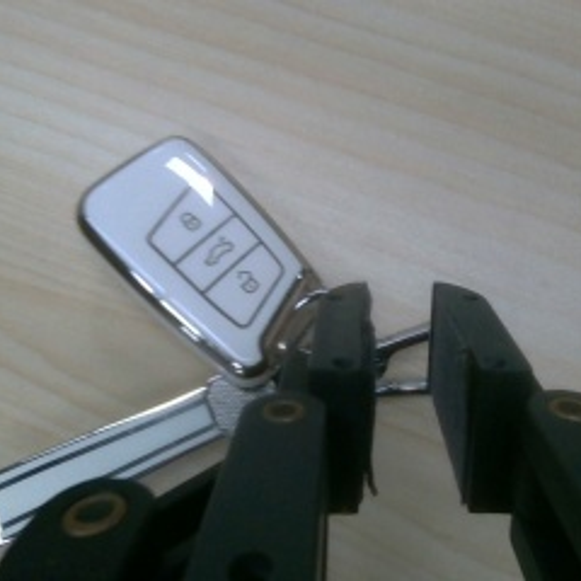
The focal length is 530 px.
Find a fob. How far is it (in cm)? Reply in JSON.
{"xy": [175, 223], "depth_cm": 13.0}
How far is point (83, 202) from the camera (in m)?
0.13
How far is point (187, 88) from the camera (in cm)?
15.4
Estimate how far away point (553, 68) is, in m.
0.15
